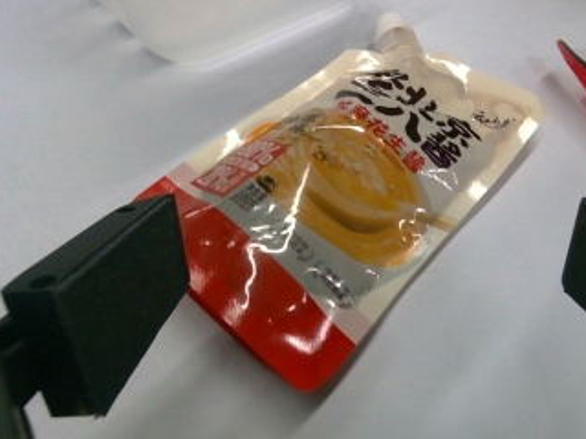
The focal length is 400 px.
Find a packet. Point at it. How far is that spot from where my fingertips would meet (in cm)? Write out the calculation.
Where the fingertips would meet: pixel (383, 226), depth ~ 11.2 cm
Packet: pixel (326, 194), depth ~ 13.5 cm
Forward = object depth - fingertip depth = 13.5 - 11.2 = 2.3 cm
Right of the fingertips ~ -1.7 cm
Down from the fingertips ~ -1.0 cm
Straight-line distance = sqrt(forward**2 + right**2 + down**2) = sqrt(2.3**2 + (-1.7)**2 + (-1.0)**2) = 3.0 cm
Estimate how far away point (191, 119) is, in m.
0.169
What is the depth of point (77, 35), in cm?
18.8
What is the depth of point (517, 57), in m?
0.225
